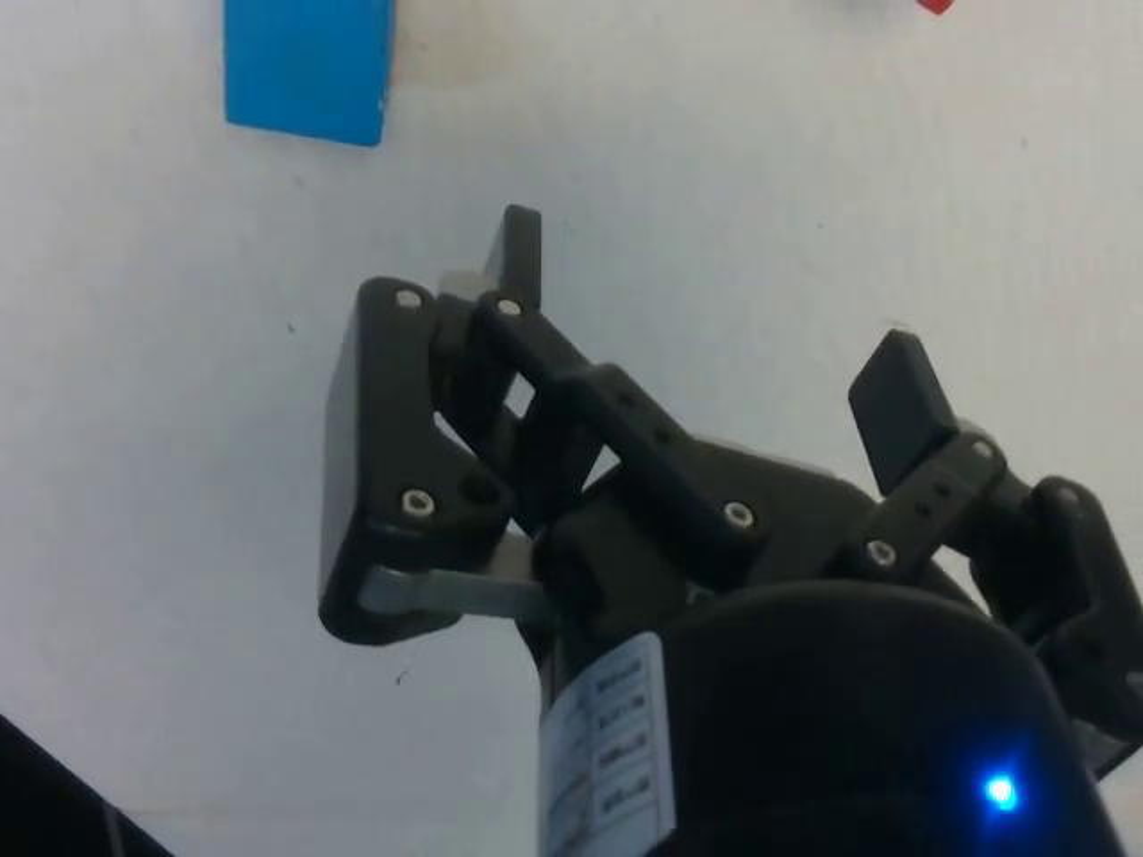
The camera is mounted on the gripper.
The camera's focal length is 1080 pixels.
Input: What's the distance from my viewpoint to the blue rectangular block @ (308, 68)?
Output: The depth at the blue rectangular block @ (308, 68) is 33.6 centimetres.
